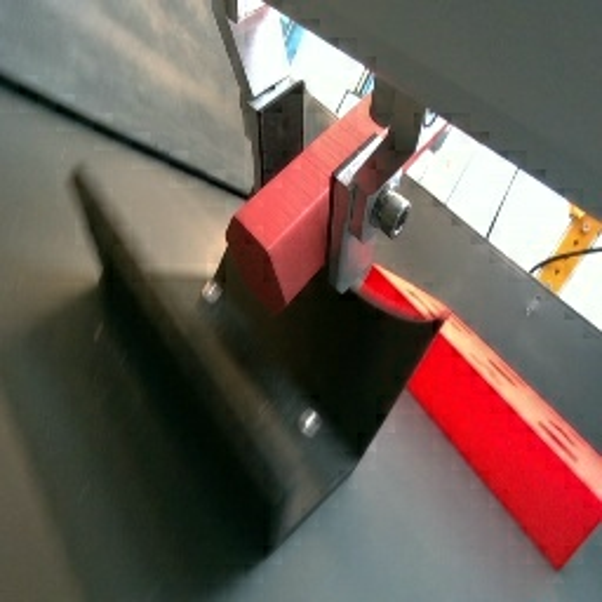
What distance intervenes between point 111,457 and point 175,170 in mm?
298

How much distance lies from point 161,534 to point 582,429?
562mm

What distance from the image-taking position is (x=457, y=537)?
0.204m

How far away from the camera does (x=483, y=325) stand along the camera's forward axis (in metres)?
0.539

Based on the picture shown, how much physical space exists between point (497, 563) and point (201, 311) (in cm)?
20.1

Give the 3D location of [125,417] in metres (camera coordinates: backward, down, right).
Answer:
(-0.124, 0.030, -0.057)

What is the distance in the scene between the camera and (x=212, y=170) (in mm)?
419

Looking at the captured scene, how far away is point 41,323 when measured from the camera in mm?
130

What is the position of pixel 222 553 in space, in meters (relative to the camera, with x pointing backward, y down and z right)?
(-0.111, 0.058, -0.022)

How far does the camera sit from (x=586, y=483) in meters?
0.252

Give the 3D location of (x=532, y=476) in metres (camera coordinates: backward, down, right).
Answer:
(-0.270, 0.098, 0.177)

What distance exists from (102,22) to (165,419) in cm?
30.7

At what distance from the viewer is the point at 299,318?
0.650ft

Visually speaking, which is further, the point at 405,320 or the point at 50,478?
the point at 405,320

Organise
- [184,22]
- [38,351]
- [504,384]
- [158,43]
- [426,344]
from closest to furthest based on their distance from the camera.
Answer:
[38,351], [426,344], [504,384], [158,43], [184,22]

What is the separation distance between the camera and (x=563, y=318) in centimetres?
50.5

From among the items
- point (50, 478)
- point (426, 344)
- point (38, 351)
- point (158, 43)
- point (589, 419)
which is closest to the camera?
point (50, 478)

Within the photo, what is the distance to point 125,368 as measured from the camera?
14.0cm

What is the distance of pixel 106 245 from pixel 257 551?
0.095 meters

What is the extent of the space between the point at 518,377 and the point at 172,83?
1.603ft

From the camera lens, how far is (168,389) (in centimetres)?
13.8

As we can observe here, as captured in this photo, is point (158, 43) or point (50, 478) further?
point (158, 43)

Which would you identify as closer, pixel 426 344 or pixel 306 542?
pixel 306 542
